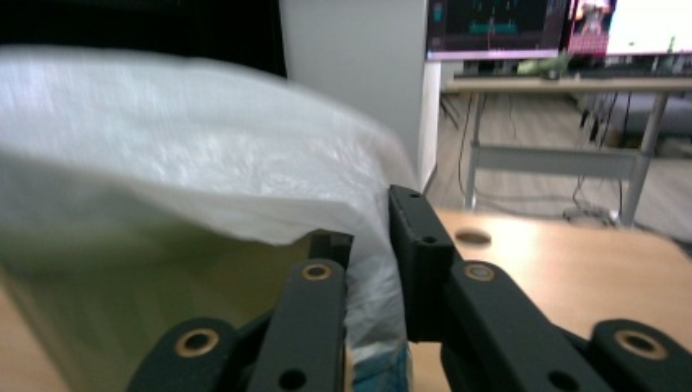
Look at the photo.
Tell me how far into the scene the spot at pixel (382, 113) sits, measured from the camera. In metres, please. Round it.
1.87 m.

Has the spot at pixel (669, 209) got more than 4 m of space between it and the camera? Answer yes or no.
No.

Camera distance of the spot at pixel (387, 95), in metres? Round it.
1.83 m.

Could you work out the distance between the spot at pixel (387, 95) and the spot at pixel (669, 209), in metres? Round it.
1.71 m.

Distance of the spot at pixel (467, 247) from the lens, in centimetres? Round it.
48 cm.

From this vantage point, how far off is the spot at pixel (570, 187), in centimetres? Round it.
227 cm.

